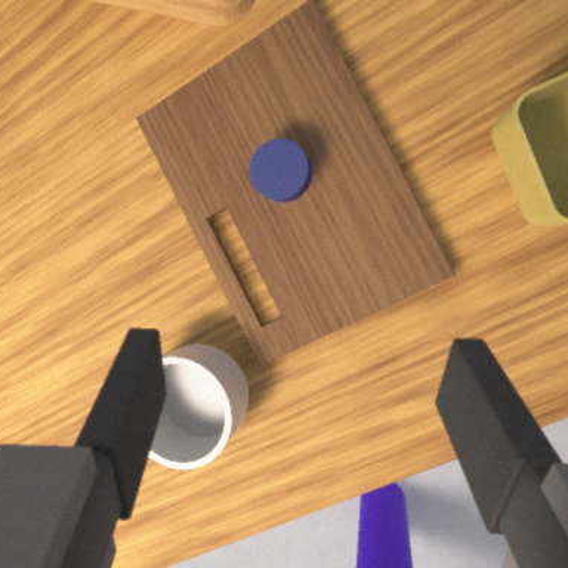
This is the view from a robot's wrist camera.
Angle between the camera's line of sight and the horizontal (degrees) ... 78
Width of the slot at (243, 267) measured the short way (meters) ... 0.017
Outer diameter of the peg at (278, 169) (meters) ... 0.037
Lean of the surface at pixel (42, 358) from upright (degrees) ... 90
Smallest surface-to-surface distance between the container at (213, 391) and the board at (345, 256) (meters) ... 0.017
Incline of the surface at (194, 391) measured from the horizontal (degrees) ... 0
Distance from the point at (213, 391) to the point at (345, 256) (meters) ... 0.137
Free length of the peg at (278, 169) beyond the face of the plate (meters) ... 0.020
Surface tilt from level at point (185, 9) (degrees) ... 90
